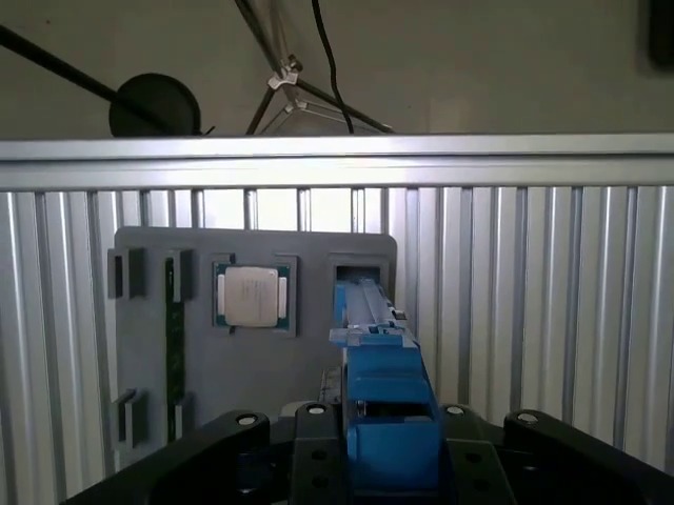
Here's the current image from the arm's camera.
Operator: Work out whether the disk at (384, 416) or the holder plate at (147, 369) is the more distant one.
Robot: My answer is the holder plate.
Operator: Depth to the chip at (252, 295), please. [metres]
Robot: 0.292m or so.
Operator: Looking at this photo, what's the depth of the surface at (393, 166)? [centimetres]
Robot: Estimated at 30.5cm.
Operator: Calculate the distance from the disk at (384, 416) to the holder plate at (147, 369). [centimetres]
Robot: ~25.8cm
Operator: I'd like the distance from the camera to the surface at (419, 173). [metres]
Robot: About 0.305m from the camera.
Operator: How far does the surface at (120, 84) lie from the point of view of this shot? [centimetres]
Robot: About 112.1cm from the camera.
